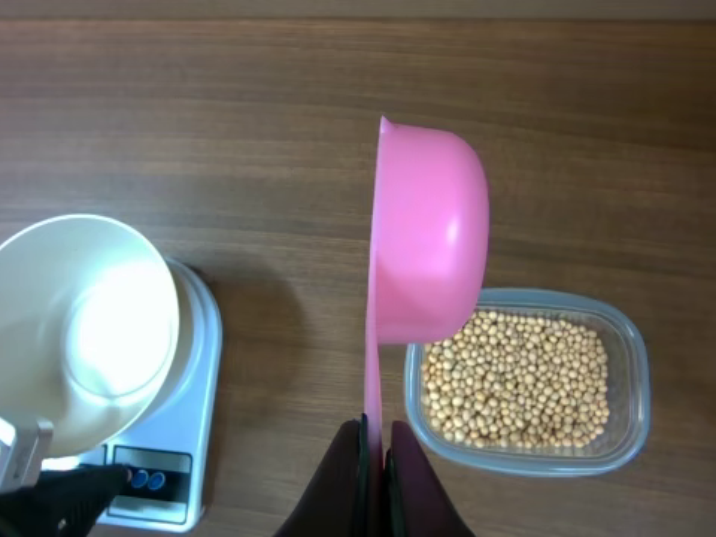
**Question:** Now determine: pixel (x=325, y=29) or pixel (x=454, y=348), which is farther from the camera?
**Answer:** Pixel (x=325, y=29)

**Question:** I need to know which of pixel (x=601, y=500) and pixel (x=239, y=243) is farther from the camera.
**Answer:** Pixel (x=239, y=243)

**Question:** I'd like the distance from the camera to pixel (x=278, y=146).
**Answer:** 467 millimetres

